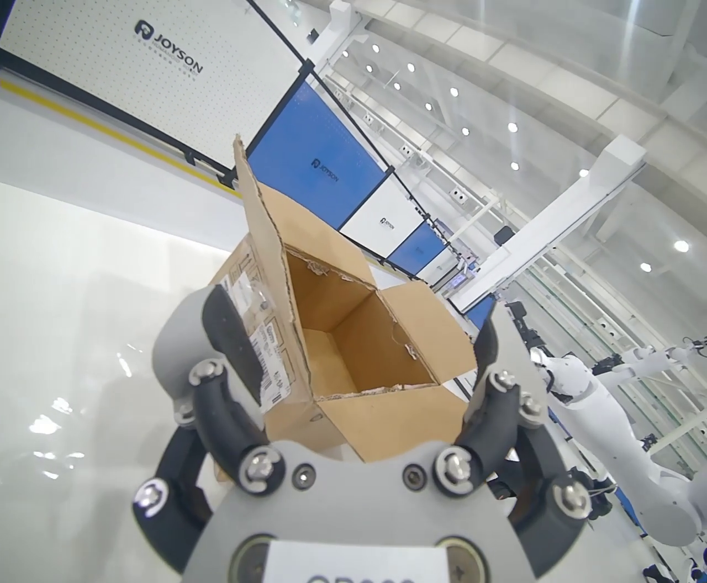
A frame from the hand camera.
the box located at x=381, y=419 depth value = 23.9cm
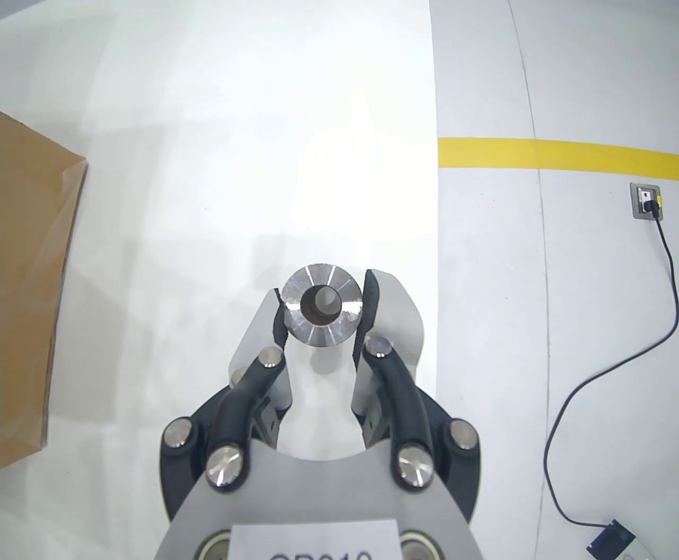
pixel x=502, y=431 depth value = 66.0cm
